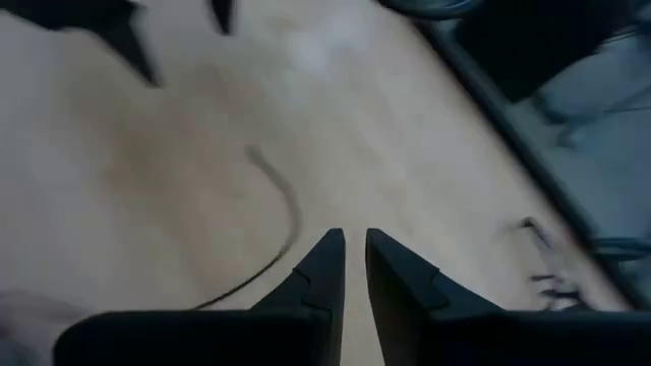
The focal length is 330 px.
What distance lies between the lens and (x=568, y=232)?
395 mm

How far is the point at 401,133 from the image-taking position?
350mm

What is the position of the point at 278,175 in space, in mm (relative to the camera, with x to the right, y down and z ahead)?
(-41, -7, 270)

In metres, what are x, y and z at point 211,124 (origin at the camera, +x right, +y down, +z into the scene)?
(-0.095, -0.048, 0.265)

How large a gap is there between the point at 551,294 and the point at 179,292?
35.2 cm

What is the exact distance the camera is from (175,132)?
0.25m

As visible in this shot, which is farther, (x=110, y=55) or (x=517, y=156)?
(x=517, y=156)

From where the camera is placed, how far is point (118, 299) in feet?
0.64

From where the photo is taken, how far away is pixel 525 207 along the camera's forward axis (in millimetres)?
383

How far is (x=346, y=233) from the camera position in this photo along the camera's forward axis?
0.897 ft

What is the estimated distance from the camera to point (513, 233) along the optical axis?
14.03 inches

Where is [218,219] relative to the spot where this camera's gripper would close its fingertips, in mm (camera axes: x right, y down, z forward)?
(-90, 6, 127)

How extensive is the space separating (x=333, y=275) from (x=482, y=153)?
0.38 metres

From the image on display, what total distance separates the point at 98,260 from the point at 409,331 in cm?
20.2

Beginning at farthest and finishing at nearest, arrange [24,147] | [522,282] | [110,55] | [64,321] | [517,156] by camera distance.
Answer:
[517,156] → [522,282] → [110,55] → [24,147] → [64,321]

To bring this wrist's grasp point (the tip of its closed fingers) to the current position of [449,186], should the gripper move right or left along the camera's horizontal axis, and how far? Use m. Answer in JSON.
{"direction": "right", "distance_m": 0.116}

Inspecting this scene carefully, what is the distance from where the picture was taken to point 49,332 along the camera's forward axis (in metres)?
0.17

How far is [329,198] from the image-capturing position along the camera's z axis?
28.1 centimetres

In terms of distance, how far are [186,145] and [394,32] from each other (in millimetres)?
307

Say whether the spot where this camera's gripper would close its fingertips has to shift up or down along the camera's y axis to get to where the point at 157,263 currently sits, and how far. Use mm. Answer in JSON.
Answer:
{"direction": "down", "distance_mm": 32}

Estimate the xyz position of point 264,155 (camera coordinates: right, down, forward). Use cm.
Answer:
(-5.3, -2.4, 27.3)

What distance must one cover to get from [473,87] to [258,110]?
286 mm

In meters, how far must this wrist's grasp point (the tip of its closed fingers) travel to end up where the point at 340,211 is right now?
0.17

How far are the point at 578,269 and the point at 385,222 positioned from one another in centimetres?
25.7

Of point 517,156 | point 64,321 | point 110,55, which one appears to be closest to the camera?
point 64,321

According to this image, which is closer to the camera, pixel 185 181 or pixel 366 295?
pixel 185 181
